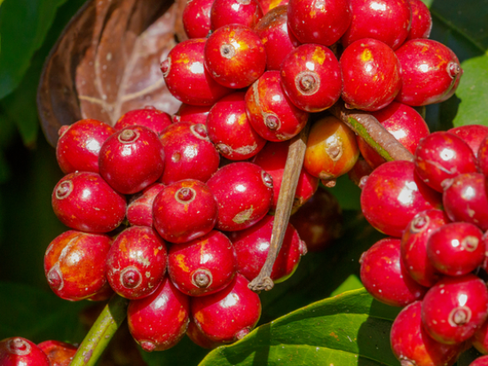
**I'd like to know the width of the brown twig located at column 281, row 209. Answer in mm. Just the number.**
3

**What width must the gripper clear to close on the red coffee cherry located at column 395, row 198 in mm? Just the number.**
13

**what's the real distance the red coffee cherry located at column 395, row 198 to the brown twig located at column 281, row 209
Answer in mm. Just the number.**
23

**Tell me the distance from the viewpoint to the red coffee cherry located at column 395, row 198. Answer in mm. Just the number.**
218

